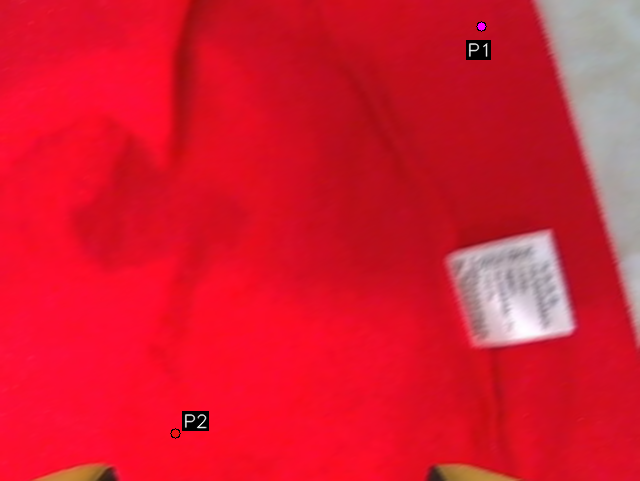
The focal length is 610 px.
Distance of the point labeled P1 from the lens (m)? 0.217 m.
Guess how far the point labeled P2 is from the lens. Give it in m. 0.205 m.
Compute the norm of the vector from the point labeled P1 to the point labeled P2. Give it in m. 0.175 m.
